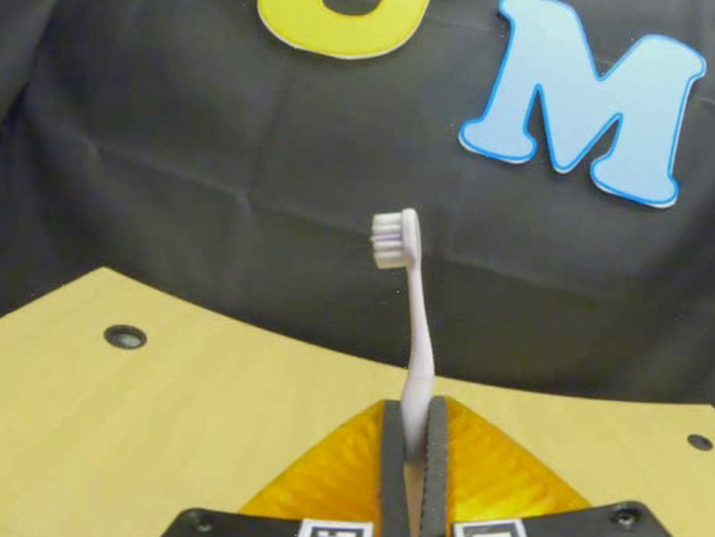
point (378, 106) z distance from camera: 24.1 inches.
camera depth of the table near (72, 427): 14.5 inches.
point (567, 41) camera range: 21.2 inches.
point (675, 56) depth value: 20.2 inches.
est. distance the table near (72, 427) to point (501, 304): 25.5 inches.
point (459, 76) camera range: 22.9 inches.
point (338, 511) camera range: 3.3 inches.
